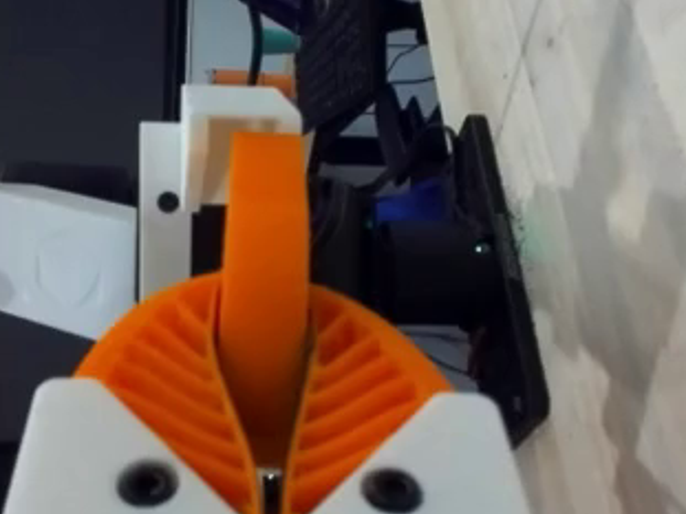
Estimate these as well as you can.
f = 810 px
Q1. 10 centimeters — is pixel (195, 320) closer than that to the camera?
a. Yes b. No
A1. b

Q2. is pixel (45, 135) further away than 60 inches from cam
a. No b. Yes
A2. b

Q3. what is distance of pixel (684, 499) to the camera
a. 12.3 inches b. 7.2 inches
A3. a

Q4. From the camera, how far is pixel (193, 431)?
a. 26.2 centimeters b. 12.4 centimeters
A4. b

